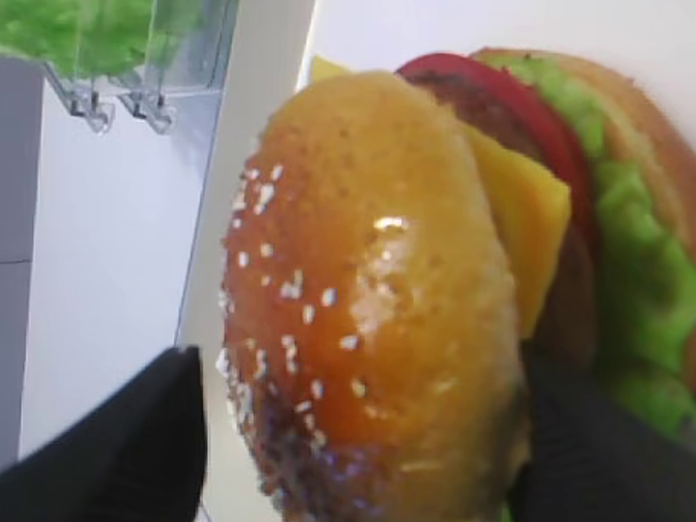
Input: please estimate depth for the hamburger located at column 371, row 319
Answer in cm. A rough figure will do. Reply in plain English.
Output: Along the camera's viewing axis, the hamburger located at column 371, row 319 is 10 cm out.
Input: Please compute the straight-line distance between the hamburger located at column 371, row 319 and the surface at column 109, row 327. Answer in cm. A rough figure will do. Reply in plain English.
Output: The hamburger located at column 371, row 319 and the surface at column 109, row 327 are 41 cm apart.
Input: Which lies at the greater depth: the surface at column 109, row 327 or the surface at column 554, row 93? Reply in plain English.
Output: Of the pair the surface at column 109, row 327 and the surface at column 554, row 93, the one farther out is the surface at column 109, row 327.
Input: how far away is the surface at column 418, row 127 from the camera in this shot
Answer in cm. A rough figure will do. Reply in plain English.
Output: From the viewpoint of this photo, the surface at column 418, row 127 is 10 cm away.
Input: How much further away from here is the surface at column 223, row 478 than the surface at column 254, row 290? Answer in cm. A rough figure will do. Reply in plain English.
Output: How much farther the surface at column 223, row 478 is than the surface at column 254, row 290 from the camera: 20 cm.
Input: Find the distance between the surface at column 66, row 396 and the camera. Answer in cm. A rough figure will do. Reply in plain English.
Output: Looking through the camera, the surface at column 66, row 396 is about 57 cm away.
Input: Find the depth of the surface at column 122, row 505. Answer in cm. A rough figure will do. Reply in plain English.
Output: The surface at column 122, row 505 is at a depth of 8 cm.
